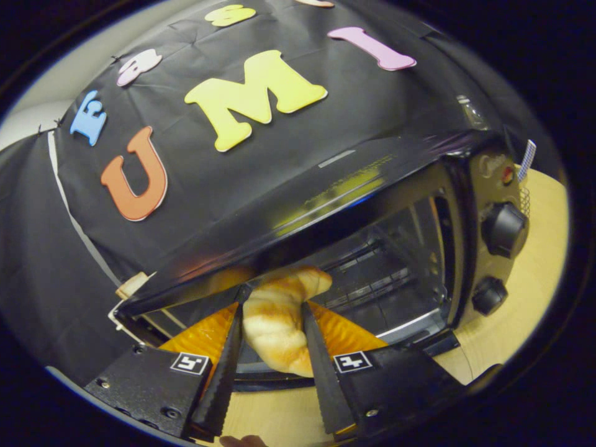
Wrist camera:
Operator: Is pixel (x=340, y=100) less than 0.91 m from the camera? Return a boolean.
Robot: true
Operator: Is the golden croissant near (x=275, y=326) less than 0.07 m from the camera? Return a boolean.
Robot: false
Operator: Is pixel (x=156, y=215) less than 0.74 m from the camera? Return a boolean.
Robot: true
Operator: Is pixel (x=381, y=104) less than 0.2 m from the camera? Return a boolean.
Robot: false
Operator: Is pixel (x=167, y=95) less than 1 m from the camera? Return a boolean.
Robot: true
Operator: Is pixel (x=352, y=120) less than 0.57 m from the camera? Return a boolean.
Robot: true
